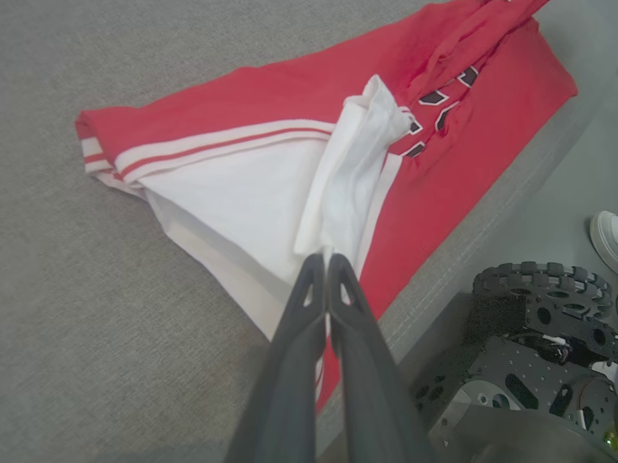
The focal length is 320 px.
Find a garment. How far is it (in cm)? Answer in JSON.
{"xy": [335, 151], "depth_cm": 15.0}
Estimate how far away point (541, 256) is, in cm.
68.4
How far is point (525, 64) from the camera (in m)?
0.323
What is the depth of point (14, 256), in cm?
14.8
